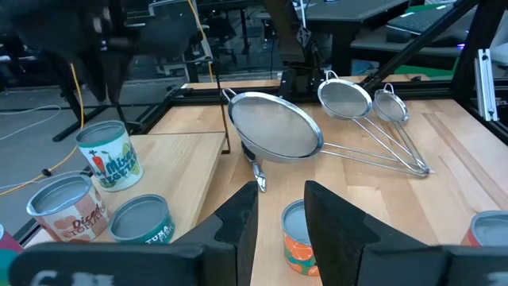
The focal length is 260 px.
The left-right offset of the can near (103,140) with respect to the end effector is 21.2 centimeters left.
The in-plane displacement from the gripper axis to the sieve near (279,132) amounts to 3.3 centimeters right and 8.6 centimeters down.
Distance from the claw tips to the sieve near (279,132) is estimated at 37.7 centimeters.
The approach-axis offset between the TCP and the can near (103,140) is 22.1 centimeters.
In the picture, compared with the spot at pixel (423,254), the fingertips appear higher.
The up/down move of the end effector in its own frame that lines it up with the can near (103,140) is 5.3 centimeters down.
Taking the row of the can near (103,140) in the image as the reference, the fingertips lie below it.
